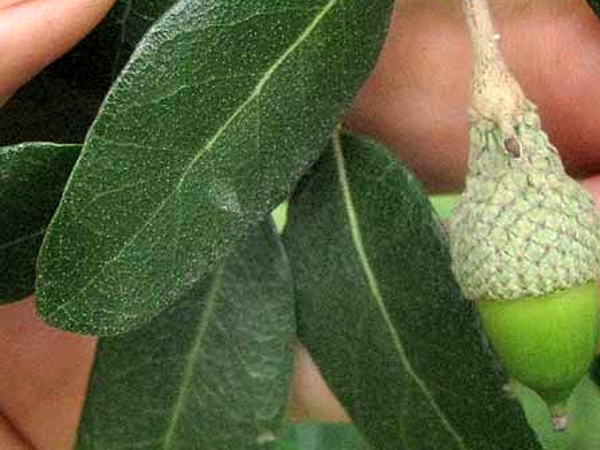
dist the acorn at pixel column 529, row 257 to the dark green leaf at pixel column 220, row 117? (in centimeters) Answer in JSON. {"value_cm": 3.0}
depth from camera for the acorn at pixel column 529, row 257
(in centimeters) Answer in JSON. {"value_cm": 15.8}
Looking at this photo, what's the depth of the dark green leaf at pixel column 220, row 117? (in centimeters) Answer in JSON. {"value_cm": 15.0}
